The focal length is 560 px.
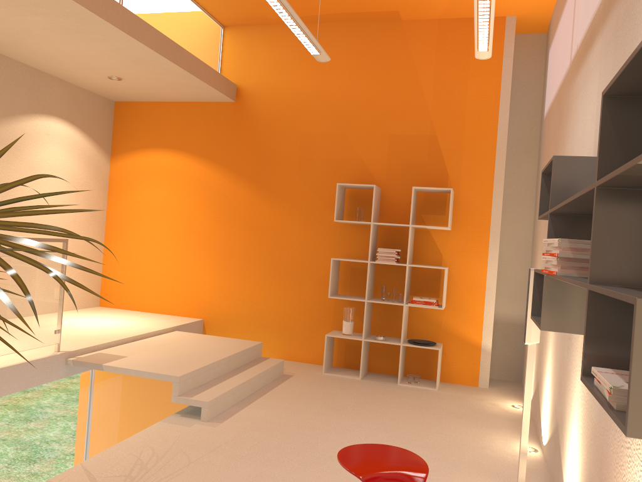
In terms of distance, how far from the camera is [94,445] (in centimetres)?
491

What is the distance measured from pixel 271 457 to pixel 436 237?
10.4 feet

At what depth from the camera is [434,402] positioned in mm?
5047

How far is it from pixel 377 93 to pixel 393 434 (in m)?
3.65

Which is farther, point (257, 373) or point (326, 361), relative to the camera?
point (326, 361)

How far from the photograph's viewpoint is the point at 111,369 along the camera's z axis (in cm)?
430

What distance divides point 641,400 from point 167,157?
6414 millimetres

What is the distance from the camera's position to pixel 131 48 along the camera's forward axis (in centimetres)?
489

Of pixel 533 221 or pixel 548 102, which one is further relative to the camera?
pixel 533 221

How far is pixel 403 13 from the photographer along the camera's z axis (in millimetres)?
5886

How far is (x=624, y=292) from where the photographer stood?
1.22 m

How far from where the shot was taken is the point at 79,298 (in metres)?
6.66

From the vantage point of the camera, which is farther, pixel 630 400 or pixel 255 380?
pixel 255 380

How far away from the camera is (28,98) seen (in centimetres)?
571

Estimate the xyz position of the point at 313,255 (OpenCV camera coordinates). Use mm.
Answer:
(-88, 166, 6274)

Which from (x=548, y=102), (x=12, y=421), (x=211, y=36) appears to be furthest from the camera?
(x=211, y=36)

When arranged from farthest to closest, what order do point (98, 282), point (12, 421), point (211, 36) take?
1. point (98, 282)
2. point (211, 36)
3. point (12, 421)

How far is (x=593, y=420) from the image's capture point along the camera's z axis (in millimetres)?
2475

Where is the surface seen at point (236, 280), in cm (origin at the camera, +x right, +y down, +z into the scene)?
(-99, 47, 652)

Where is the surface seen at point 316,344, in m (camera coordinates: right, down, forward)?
(-0.05, 1.17, 6.24)

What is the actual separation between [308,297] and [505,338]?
223cm

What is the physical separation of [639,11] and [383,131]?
155 inches

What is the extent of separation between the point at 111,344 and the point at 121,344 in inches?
5.6
